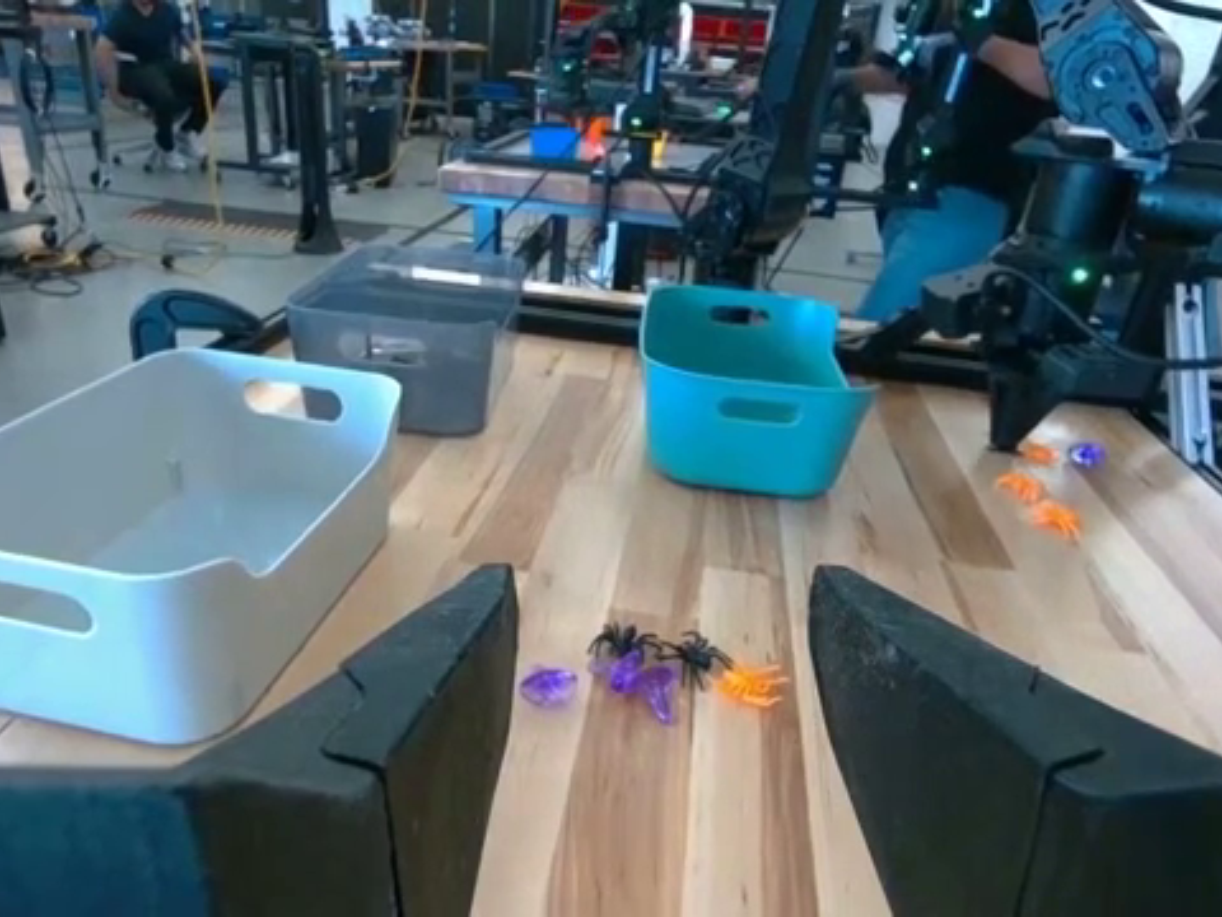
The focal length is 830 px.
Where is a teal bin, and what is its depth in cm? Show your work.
Position in the image: (757, 408)
Endpoints: (646, 380), (868, 405)
Apparent span = √((868 − 646)² + (405 − 380)²) = 223 px
Actual span ≈ 12.9 cm
Depth = focal length × actual span ÷ apparent span = 830 × 12.9 ÷ 223 = 48.0 cm
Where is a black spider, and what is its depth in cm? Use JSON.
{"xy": [696, 653], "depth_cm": 37.2}
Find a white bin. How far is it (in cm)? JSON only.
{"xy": [123, 548], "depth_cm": 40.6}
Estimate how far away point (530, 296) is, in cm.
80.1
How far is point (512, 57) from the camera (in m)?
3.884
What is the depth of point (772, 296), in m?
0.651
